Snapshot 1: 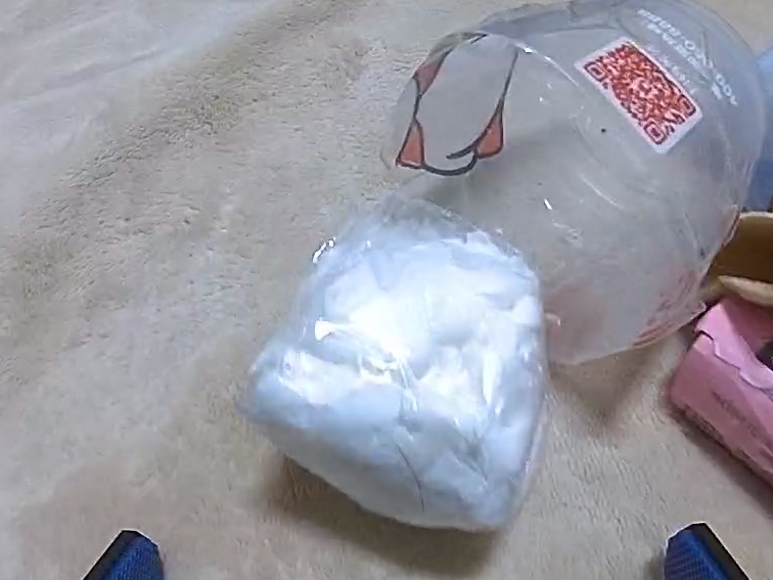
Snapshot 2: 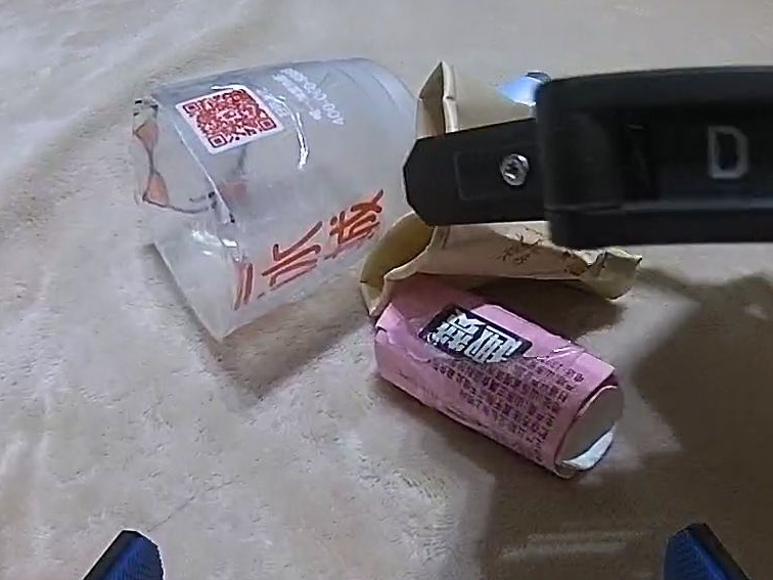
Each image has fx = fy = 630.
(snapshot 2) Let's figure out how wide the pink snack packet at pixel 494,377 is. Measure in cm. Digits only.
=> 3.1
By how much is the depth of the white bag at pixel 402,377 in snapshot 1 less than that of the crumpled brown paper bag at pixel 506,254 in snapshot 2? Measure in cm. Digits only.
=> 6.6
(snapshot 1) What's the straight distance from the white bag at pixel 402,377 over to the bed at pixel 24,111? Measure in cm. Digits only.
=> 17.1
